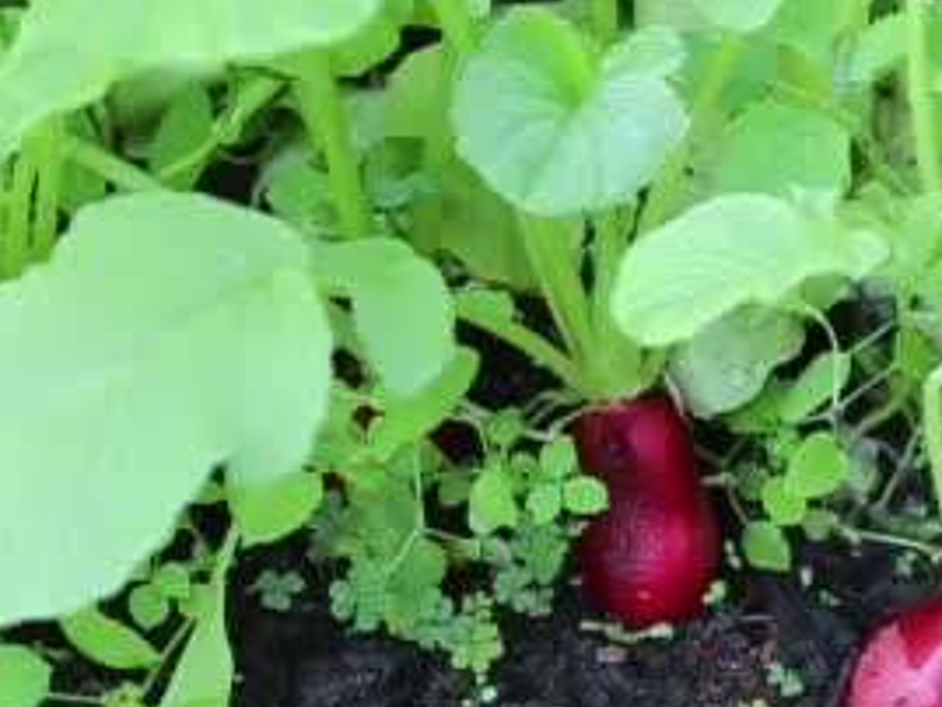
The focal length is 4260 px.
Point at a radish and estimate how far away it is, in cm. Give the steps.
Position in the image: (646, 512)
Edges: (632, 400), (660, 621)
Apparent span = sqrt((660 - 632)^2 + (621 - 400)^2) = 223 px
Physical span ≈ 4.1 cm
Depth = focal length * physical span / apparent span = 4260 * 4.1 / 223 = 78.3 cm
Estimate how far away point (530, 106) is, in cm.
69.8
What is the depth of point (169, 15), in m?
0.63
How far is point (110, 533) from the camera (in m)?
0.63
